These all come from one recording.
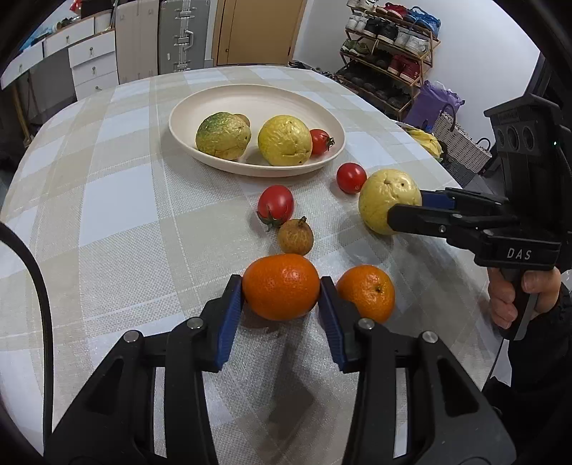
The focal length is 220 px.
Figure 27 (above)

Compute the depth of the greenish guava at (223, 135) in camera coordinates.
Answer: It's roughly 16.0 centimeters from the lens.
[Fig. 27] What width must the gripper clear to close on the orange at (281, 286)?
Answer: Around 3.9 centimeters across.
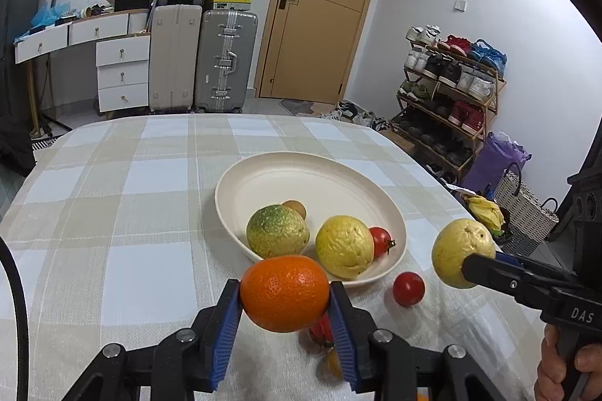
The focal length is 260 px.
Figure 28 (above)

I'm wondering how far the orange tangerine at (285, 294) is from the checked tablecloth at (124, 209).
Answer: Somewhere around 20.7 centimeters.
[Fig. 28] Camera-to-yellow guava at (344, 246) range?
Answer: Estimated at 18.6 centimeters.
